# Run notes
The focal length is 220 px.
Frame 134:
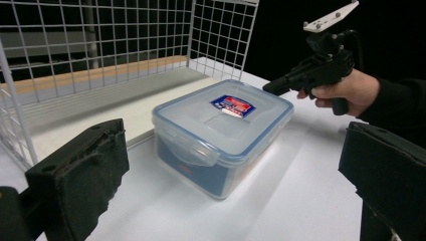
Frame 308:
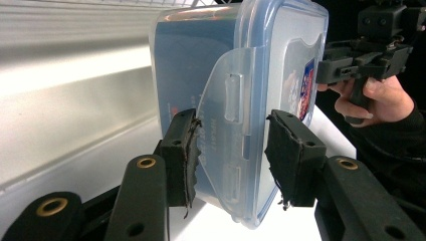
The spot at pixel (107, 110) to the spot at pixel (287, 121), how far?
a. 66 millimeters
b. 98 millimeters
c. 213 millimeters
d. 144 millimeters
d

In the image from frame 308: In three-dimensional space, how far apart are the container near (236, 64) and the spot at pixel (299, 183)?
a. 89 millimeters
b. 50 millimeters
b

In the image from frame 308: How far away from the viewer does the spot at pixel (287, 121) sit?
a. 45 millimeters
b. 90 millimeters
b

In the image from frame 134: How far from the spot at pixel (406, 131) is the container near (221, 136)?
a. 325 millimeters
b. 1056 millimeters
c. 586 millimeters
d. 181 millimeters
a

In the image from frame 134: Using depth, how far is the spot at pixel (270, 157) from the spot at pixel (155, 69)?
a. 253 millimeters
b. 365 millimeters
b

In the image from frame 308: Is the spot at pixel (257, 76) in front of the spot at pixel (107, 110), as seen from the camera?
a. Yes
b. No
a

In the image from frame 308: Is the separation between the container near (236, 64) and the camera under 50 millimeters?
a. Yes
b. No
b

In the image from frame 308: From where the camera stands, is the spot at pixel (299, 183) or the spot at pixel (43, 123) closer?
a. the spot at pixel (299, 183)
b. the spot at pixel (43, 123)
a

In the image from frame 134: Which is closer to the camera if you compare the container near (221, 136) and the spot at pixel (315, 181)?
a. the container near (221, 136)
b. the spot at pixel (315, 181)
a

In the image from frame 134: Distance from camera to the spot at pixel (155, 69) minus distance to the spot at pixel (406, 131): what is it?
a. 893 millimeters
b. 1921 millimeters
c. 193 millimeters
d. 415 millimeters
c

